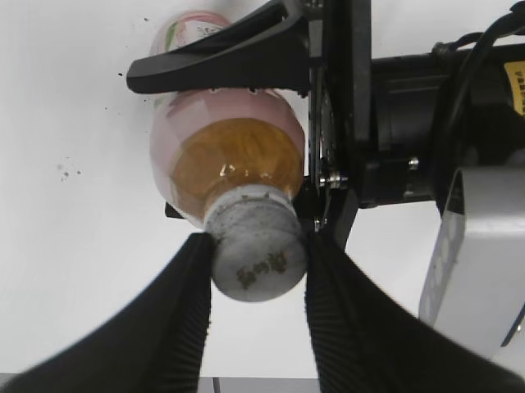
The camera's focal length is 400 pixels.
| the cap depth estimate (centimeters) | 10.9 |
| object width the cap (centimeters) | 2.5 |
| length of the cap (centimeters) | 3.6 |
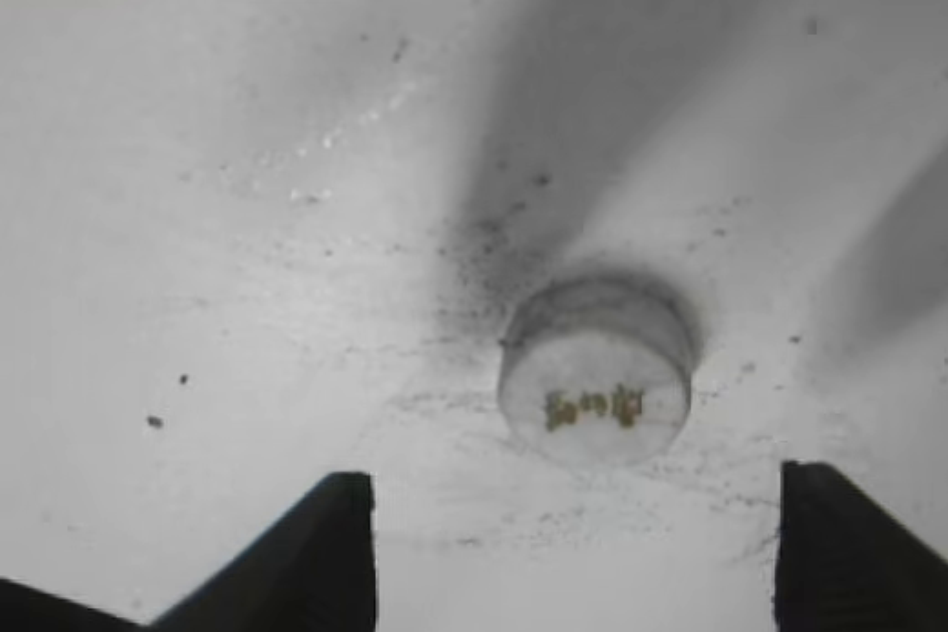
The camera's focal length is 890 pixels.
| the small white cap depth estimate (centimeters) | 12.7 |
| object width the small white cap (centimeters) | 2.8 |
